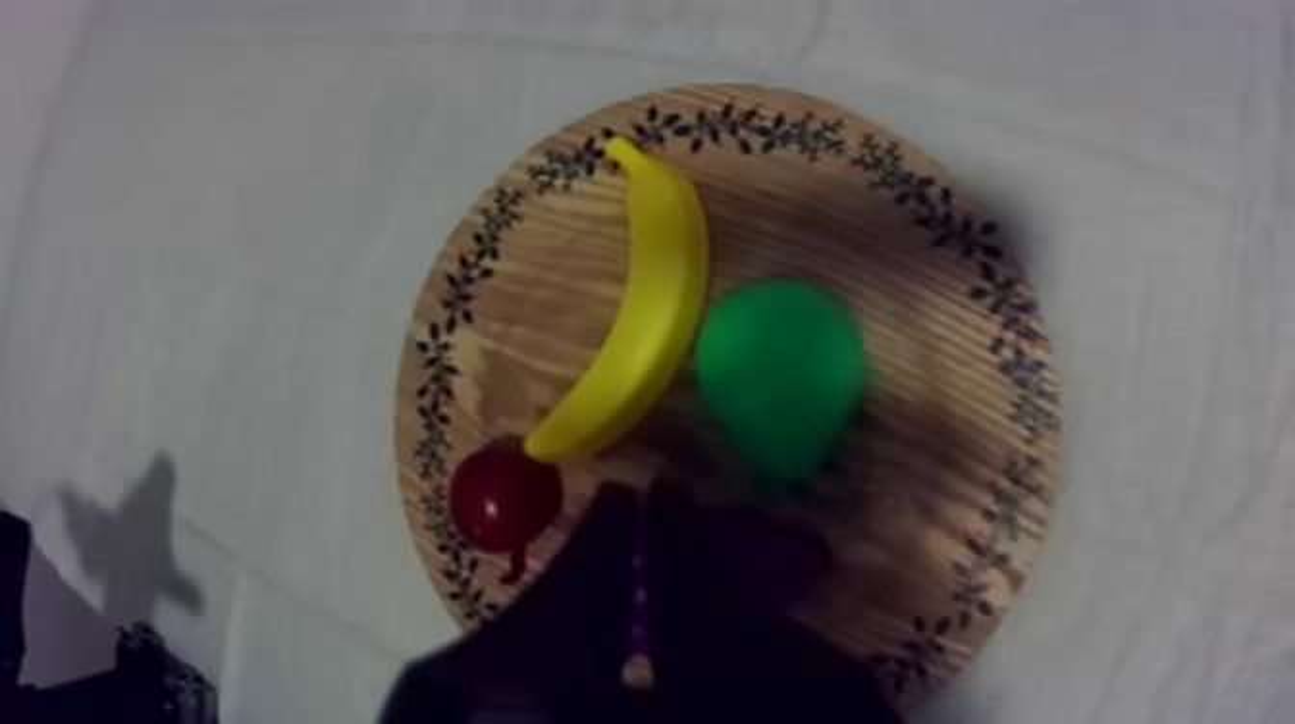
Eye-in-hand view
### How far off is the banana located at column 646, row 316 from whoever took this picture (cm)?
about 30.2 cm

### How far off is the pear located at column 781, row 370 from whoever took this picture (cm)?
about 26.2 cm

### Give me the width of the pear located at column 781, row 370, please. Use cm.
about 6.5 cm

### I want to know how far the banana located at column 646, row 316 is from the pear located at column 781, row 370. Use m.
about 0.066 m

